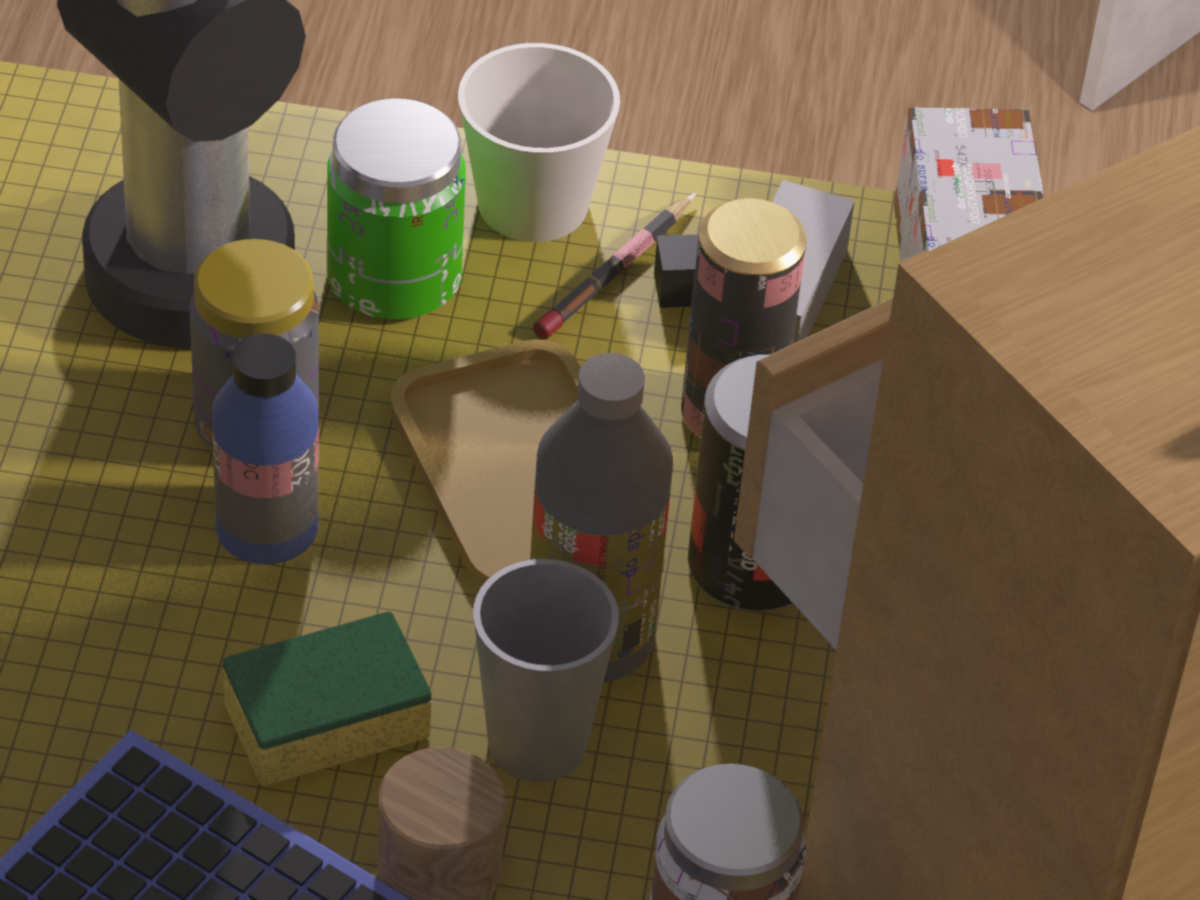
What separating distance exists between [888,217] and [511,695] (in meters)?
0.45

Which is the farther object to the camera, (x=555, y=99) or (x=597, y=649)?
(x=555, y=99)

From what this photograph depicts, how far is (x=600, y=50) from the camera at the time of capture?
3220 mm

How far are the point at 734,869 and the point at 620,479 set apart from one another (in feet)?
0.70

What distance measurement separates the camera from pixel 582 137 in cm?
202.6

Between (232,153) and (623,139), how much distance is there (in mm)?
1277

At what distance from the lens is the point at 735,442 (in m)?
1.76

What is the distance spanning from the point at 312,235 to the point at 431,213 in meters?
0.12

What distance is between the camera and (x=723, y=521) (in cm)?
180.4

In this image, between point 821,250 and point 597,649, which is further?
point 821,250

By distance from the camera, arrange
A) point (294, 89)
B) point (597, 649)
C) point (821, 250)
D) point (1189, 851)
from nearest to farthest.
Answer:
1. point (1189, 851)
2. point (597, 649)
3. point (821, 250)
4. point (294, 89)

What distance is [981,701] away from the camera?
1.50 meters

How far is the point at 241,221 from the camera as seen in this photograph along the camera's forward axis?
1934 millimetres

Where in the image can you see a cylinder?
(441, 826)

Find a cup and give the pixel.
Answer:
(536, 136)

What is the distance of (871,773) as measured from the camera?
5.288 ft

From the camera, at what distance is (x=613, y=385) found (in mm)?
1696

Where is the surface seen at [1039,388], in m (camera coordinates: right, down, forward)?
(0.162, -0.023, 1.382)

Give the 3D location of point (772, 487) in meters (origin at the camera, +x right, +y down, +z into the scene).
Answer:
(0.075, 0.016, 1.632)
